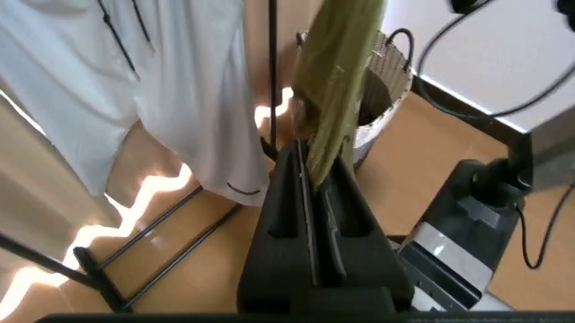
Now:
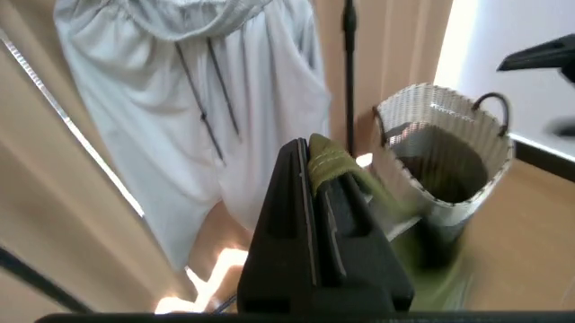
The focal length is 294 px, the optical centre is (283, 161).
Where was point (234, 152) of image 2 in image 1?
[147, 66]
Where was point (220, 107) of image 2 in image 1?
[127, 11]
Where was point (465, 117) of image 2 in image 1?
[380, 52]
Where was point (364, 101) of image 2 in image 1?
[289, 29]
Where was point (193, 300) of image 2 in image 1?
[117, 226]
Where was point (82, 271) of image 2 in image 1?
out of view
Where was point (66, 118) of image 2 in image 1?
out of view
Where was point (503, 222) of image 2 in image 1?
[402, 149]
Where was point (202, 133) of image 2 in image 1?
[108, 39]
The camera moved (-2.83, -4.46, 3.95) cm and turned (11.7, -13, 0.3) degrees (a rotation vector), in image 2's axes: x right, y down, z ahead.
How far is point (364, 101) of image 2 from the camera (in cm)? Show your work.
Match in image 1: (289, 29)
Lens distortion: small
Without the rotation = (289, 29) rotated by (-11.7, 13, -0.3) degrees = (354, 93)
Parallax in x = 354 - 364 = -10 px
Pixels from centre = 354 - 283 = 71 px
Depth = (focal length * move right - pixels from centre * move ahead) / parallax = (294 * (-2.83) - 71 * 3.95) / (-10) = (-832.02 - 280.45) / (-10) = -1112.47 / (-10) = 111.2 cm
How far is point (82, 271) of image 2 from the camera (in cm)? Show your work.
Match in image 1: out of view, so can't triangulate
Estimated depth ≈ 70.4 cm
